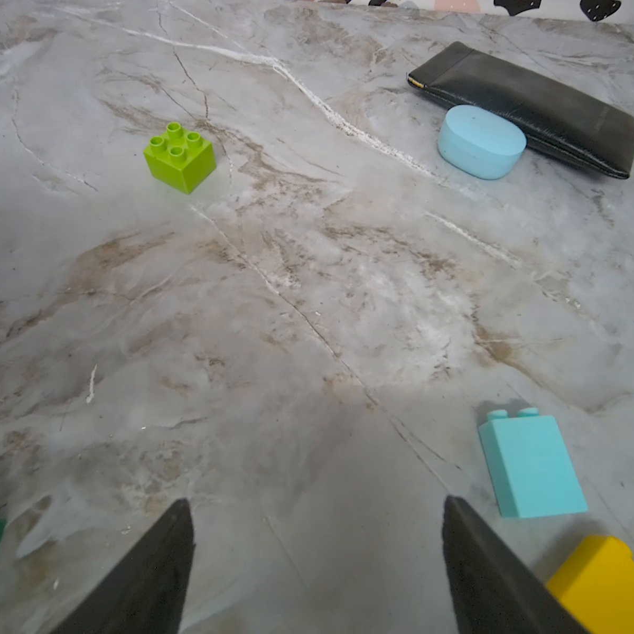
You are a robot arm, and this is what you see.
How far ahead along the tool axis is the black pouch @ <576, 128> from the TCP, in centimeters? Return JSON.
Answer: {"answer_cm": 22.5}
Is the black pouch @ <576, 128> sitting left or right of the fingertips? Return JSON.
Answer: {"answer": "right"}
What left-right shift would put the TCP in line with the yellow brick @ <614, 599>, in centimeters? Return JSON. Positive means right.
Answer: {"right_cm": 11.3}
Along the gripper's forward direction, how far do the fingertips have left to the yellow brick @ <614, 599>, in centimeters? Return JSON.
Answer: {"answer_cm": 1.6}
